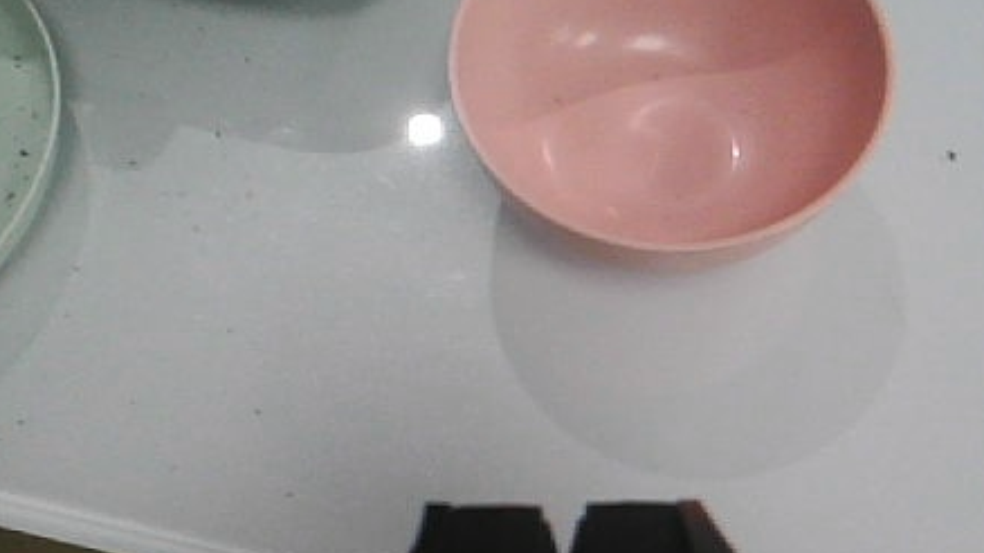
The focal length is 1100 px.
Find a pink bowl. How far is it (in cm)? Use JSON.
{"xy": [672, 57], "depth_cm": 38.9}
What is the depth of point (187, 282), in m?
0.37
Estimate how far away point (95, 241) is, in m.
0.38
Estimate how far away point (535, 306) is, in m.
0.37
